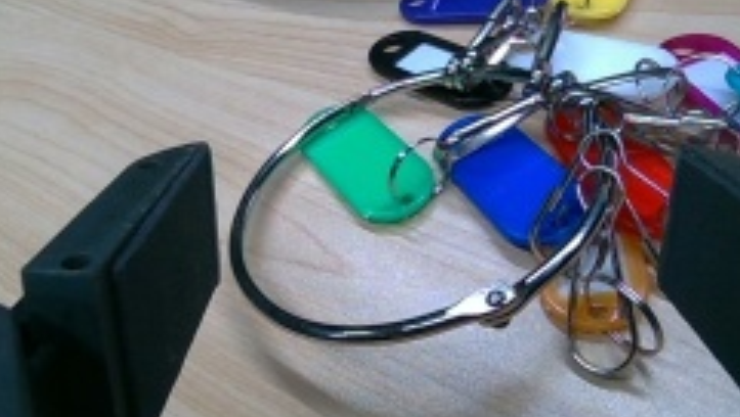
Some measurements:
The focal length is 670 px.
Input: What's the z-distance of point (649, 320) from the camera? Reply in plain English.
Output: The distance between the camera and point (649, 320) comes out to 12.0 cm.
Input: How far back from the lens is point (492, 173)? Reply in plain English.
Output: Relative to the camera, point (492, 173) sits at a depth of 15.8 cm.
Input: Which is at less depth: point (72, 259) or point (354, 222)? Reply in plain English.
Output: Measured from the camera, the closer of point (72, 259) and point (354, 222) is point (72, 259).
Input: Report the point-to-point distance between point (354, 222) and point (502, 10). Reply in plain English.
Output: Taking depth into account, point (354, 222) and point (502, 10) are 7.4 cm apart.
